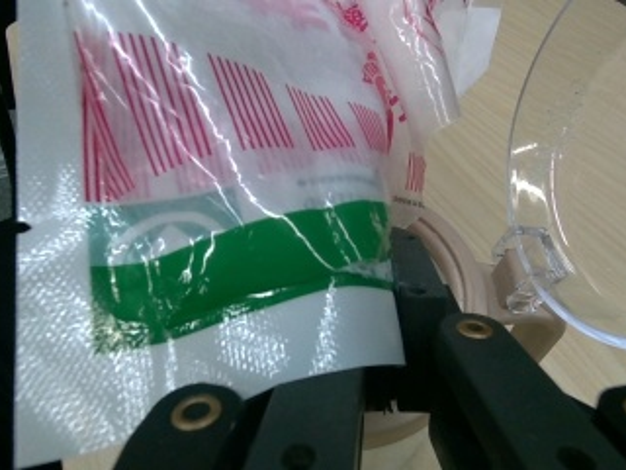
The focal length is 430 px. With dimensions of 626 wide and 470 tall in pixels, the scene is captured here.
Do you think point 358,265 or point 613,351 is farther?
point 613,351

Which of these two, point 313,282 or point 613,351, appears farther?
point 613,351

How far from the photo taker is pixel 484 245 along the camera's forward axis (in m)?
0.239

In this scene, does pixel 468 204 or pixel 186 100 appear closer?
pixel 186 100

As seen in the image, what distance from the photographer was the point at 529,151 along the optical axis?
0.368ft

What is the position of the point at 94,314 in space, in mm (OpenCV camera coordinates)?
(-37, 13, 74)

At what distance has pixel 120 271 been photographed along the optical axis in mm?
74

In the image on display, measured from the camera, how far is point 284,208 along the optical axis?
0.250 ft

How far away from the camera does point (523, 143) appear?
0.112 m

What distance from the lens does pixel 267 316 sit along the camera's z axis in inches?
2.81

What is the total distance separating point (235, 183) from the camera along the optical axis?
0.250 ft

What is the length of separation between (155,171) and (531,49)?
1.344ft

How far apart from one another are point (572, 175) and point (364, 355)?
0.270 meters

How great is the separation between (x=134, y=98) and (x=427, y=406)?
7.6cm

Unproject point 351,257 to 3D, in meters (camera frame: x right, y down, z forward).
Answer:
(0.007, 0.004, 0.077)

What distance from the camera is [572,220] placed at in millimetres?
249
